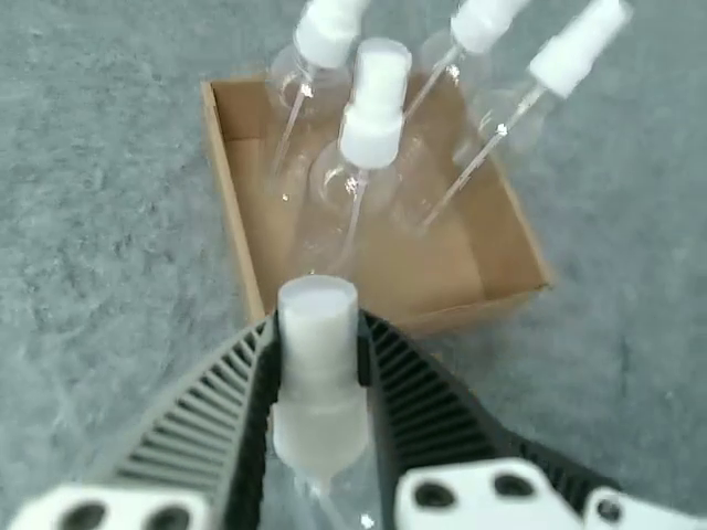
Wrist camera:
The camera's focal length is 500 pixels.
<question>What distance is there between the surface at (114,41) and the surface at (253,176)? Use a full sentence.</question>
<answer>A string stretched from the surface at (114,41) to the surface at (253,176) would measure 0.135 metres.</answer>
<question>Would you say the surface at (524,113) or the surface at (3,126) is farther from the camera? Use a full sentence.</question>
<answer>Looking at the surface at (524,113) and the surface at (3,126), the one further back is the surface at (3,126).</answer>
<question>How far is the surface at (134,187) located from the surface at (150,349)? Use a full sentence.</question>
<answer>In the real scene, the surface at (134,187) and the surface at (150,349) are separated by 0.095 metres, point to point.</answer>
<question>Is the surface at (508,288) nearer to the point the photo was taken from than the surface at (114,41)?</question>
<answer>yep</answer>
